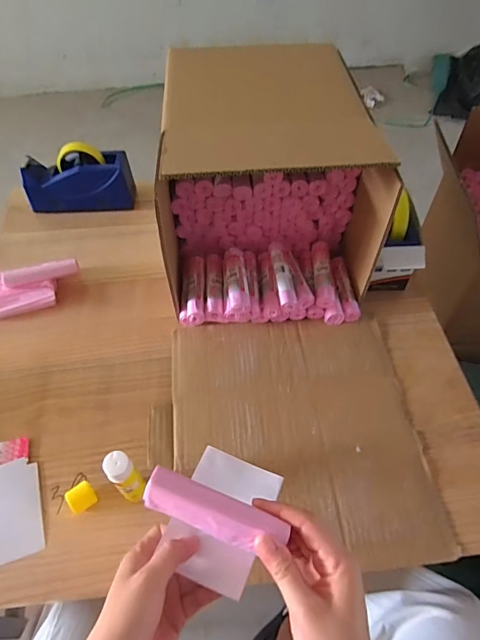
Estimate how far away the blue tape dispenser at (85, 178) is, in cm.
84.0
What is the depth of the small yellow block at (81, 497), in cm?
53.1
